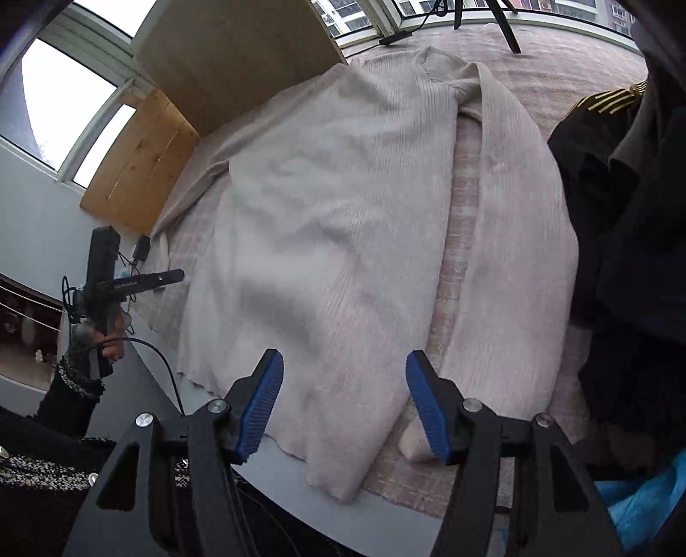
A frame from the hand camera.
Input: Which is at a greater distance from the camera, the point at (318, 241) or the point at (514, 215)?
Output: The point at (318, 241).
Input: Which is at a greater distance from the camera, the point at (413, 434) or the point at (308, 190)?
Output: The point at (308, 190).
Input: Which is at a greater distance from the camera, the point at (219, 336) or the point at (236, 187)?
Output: The point at (236, 187).
